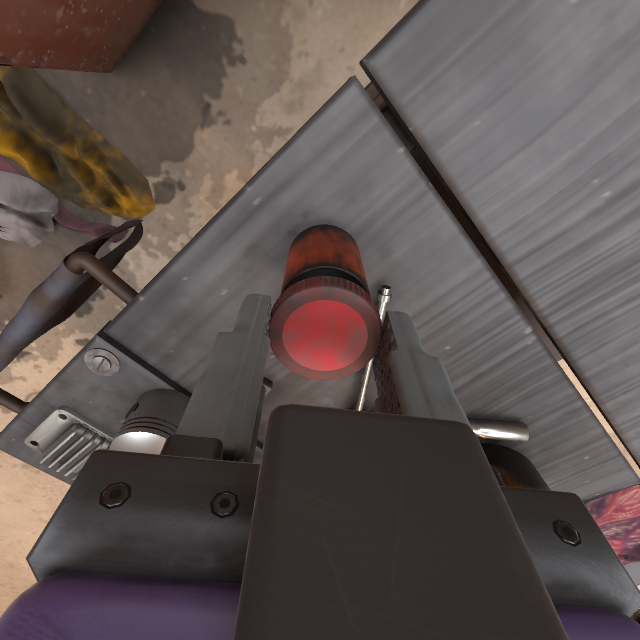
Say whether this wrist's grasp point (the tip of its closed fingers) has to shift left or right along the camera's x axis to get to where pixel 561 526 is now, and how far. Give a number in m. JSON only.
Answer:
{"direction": "right", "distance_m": 0.042}

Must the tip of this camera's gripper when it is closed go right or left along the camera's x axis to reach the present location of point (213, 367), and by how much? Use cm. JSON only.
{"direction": "left", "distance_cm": 3.2}

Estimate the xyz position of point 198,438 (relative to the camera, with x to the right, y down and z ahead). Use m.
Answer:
(-0.027, 0.026, 0.084)

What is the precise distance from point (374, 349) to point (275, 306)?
44mm

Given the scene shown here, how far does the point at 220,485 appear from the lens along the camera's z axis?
0.066 meters

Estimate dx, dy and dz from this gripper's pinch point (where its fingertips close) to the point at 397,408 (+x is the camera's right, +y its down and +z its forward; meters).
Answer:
(0.023, 0.024, -0.036)

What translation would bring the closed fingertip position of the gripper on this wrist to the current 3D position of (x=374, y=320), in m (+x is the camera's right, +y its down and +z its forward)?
(0.020, -0.005, -0.010)

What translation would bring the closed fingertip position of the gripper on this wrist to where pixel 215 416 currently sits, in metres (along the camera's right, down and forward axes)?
(-0.027, 0.019, -0.067)

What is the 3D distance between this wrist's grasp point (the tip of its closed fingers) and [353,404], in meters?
0.142

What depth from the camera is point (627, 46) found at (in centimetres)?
17.0

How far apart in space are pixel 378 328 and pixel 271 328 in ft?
0.140

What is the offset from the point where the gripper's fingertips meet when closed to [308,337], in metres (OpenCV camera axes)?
(-0.006, 0.002, -0.006)

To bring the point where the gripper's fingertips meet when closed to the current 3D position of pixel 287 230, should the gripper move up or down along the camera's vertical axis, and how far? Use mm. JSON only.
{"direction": "up", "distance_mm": 56}

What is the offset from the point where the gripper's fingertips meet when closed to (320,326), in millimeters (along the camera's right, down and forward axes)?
(-2, -2, -9)

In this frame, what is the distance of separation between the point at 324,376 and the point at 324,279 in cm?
4.4

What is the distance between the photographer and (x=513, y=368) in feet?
0.875

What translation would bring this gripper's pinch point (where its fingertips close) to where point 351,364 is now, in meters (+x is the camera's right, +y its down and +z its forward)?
(0.012, 0.014, 0.002)

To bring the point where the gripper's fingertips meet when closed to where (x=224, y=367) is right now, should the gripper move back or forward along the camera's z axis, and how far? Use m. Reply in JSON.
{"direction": "back", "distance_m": 0.051}

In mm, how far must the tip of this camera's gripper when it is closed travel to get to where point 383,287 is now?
82

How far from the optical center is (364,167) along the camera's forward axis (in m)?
0.197
